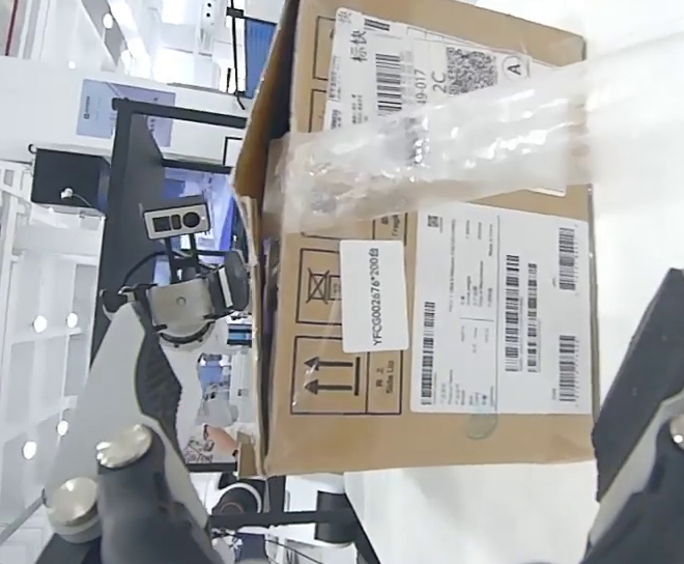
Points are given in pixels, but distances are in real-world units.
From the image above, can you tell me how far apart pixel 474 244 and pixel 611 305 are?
0.077 metres

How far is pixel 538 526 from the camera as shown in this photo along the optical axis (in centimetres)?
29.3

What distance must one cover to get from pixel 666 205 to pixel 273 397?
18.8cm

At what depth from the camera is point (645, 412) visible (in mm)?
74

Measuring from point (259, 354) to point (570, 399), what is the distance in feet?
0.495

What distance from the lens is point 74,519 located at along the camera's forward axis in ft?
0.275

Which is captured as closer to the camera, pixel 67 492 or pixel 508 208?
pixel 67 492

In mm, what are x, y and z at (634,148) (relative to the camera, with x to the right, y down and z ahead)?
(138, -61, 217)

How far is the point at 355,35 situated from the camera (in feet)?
0.777

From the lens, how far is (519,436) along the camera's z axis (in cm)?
23.3

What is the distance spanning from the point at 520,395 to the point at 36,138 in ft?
13.717

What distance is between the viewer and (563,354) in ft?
0.791

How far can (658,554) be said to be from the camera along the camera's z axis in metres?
0.058

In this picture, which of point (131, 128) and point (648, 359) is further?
point (131, 128)

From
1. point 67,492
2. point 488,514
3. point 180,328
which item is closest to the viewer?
point 67,492

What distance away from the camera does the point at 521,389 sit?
23.6cm

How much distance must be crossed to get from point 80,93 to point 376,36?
13.423 feet

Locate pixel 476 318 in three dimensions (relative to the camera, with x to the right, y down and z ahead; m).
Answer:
(0.062, 0.020, 0.234)

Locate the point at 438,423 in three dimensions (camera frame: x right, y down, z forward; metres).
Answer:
(0.043, 0.066, 0.228)

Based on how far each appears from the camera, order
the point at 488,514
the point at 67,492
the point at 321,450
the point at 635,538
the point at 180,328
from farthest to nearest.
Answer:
the point at 180,328 → the point at 488,514 → the point at 321,450 → the point at 67,492 → the point at 635,538

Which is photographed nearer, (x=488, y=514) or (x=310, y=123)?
(x=310, y=123)

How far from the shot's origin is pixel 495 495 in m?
0.350

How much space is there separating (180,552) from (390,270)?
168 mm
